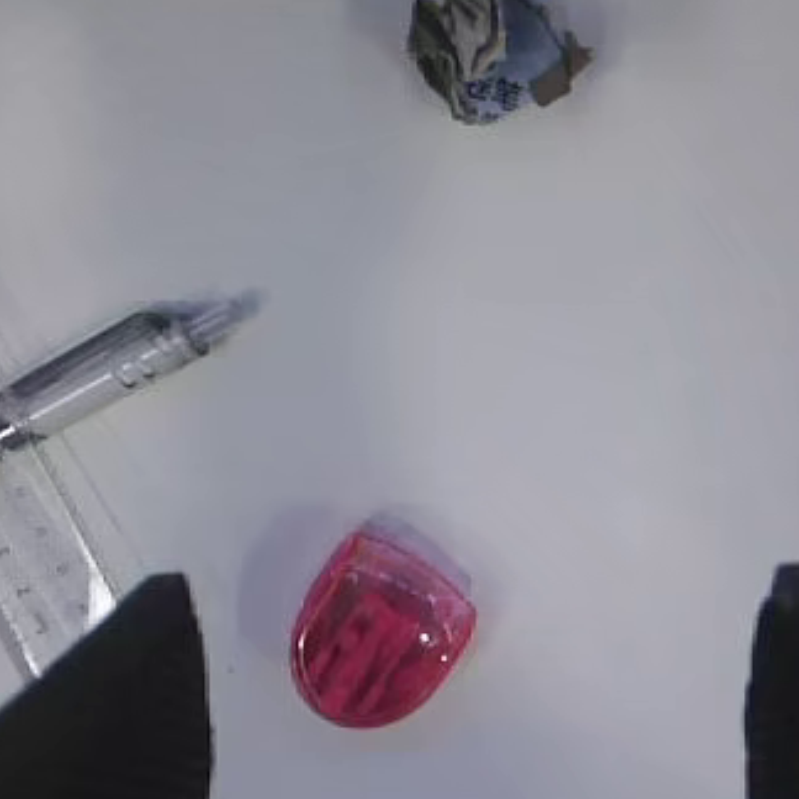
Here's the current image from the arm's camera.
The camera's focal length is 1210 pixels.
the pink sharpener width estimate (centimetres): 3.8
